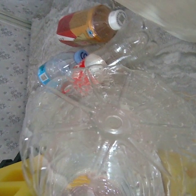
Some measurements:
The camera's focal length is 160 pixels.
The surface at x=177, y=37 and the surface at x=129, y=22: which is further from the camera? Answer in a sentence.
Between the surface at x=129, y=22 and the surface at x=177, y=37, the one that lies farther from the camera is the surface at x=129, y=22.
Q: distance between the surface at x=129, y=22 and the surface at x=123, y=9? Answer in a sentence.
The estimated distance from the surface at x=123, y=9 to the surface at x=129, y=22 is 4.0 centimeters.
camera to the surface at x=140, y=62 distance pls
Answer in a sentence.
The depth of the surface at x=140, y=62 is 26.7 centimeters.
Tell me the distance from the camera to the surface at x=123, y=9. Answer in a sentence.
The camera depth at the surface at x=123, y=9 is 31.2 centimeters.
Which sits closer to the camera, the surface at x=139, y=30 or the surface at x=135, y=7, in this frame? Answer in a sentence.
Of the surface at x=139, y=30 and the surface at x=135, y=7, nearest the camera position is the surface at x=135, y=7.
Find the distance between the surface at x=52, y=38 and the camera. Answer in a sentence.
In this image, the depth of the surface at x=52, y=38 is roughly 56.2 centimeters.
